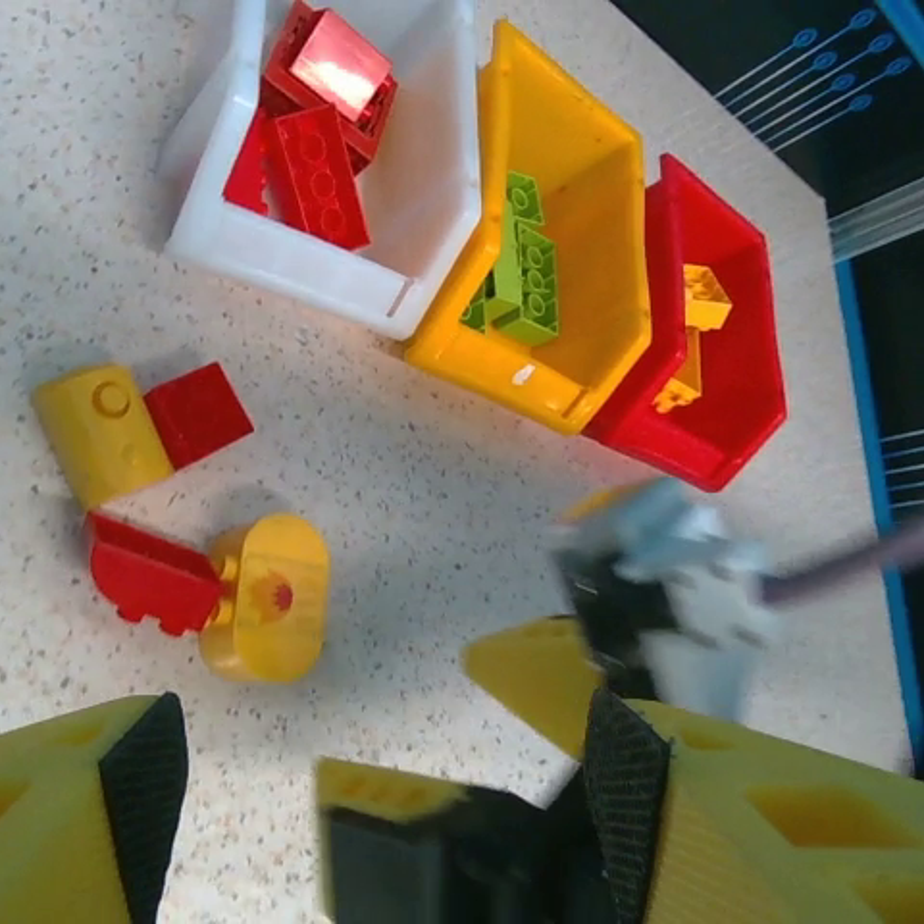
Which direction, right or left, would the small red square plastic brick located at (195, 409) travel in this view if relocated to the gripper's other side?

Right.

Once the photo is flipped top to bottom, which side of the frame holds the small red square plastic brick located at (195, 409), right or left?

Left.

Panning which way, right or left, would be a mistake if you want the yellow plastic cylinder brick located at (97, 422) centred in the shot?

Right.

